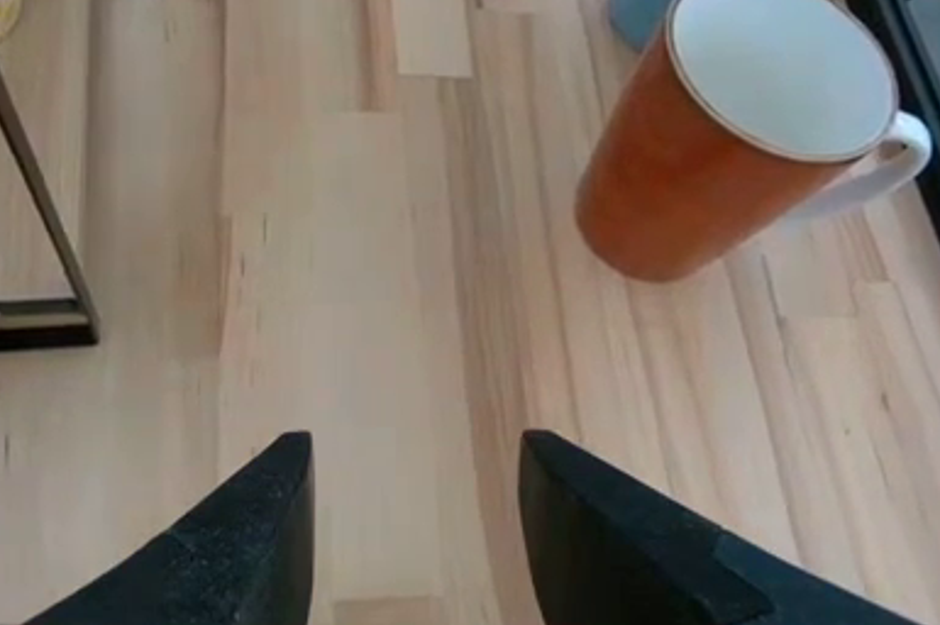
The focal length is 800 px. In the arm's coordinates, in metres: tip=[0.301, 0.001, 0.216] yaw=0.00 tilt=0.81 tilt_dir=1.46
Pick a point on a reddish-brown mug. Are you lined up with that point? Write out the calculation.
Reddish-brown mug: at (760, 96)
Going straight down, the gripper lands at: (319, 618)
Gap right in the image ≈ 0.155 m
Gap up in the image ≈ 0.176 m
Image right, in the arm's axes = (cos(yaw), sin(yaw)) = (cos(0.00), sin(0.00)) = (1.000, 0.000)
Image up, in the arm's axes = (-sin(yaw), cos(yaw)) = (0.000, 1.000)
Move = gap right · image right + gap up · image up = 0.155 · (1.000, 0.000) + 0.176 · (0.000, 1.000) = (0.155, 0.176) m
New position = tip + move = (0.301, 0.001) + (0.155, 0.176) = (0.456, 0.177) m
Length of the move = √(0.155² + 0.176²) = 0.235 m
Lined up (within 0.02 m)? 0.235 ≥ 0.02, so no
